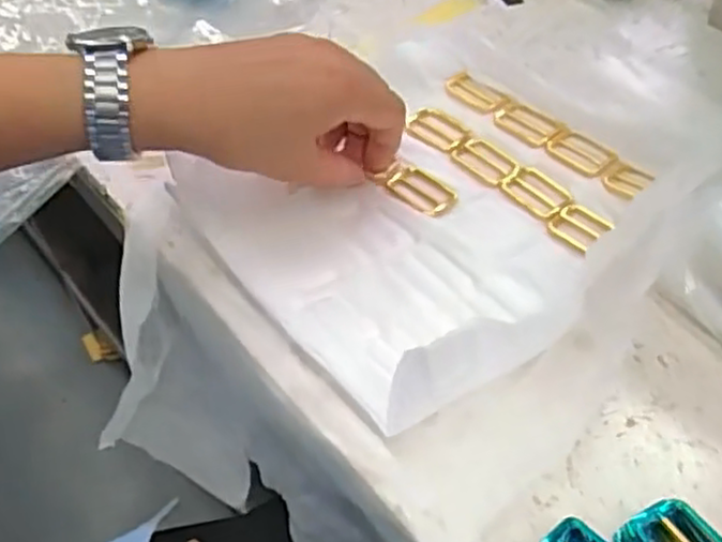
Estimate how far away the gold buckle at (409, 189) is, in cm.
49.8
